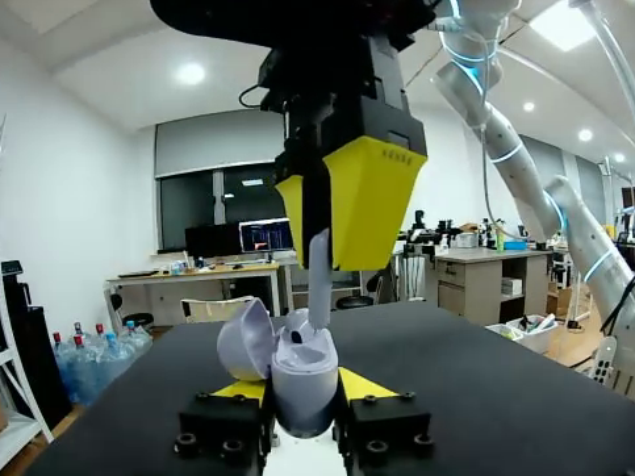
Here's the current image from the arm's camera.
1. Compute the norm of the vector from the spot at (433, 313) to the earbud case near (304, 368). Report lengths in m. Return JSON.
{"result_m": 0.58}
2. depth of the earbud case near (304, 368)
Report lengths in m. Return JSON.
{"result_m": 0.09}
3. How far away from the viewer does the slim white earbud near (317, 289) sit? Report lengths in m. Return JSON.
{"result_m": 0.09}
